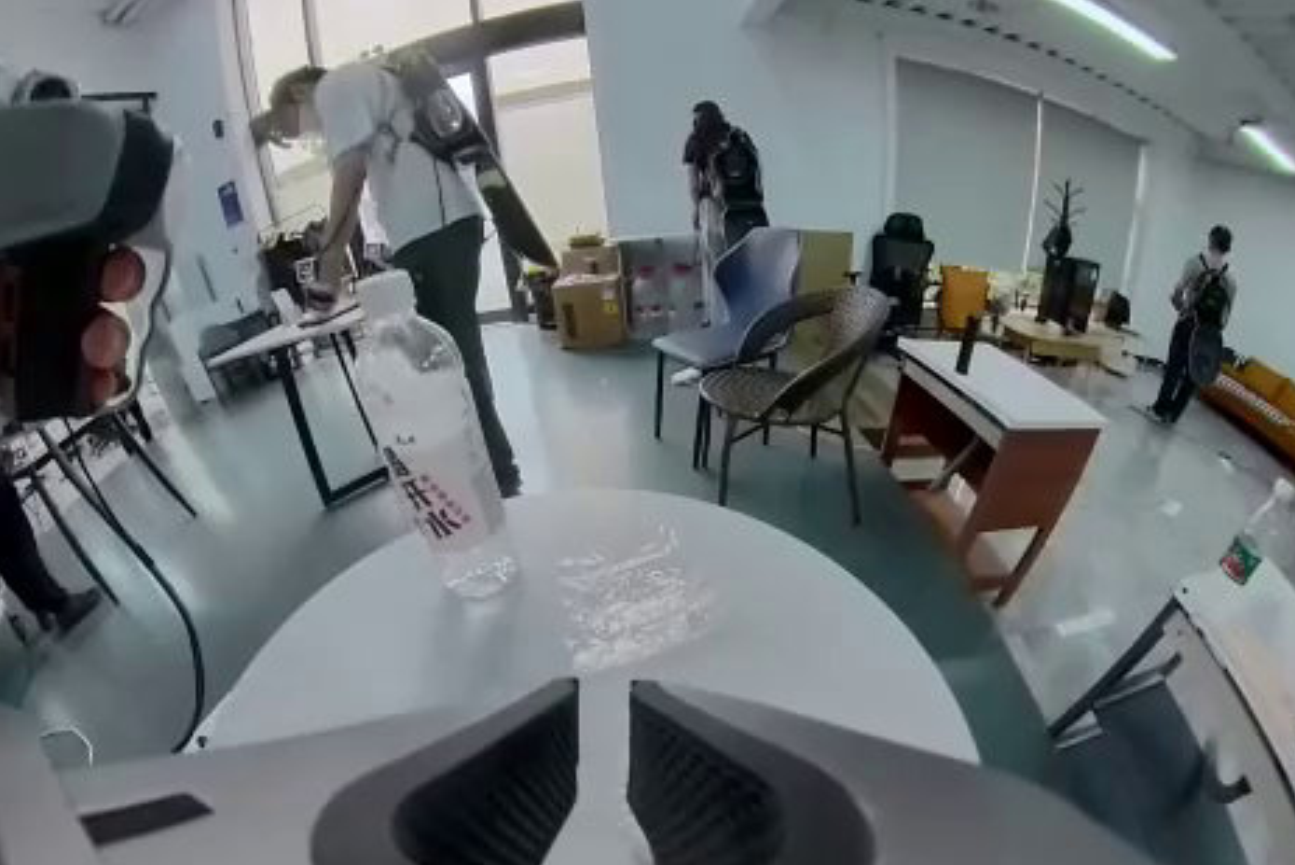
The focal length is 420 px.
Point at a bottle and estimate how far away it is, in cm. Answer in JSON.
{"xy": [409, 368], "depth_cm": 21.7}
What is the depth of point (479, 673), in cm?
26.6
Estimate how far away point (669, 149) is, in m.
2.91
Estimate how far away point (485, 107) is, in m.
2.97
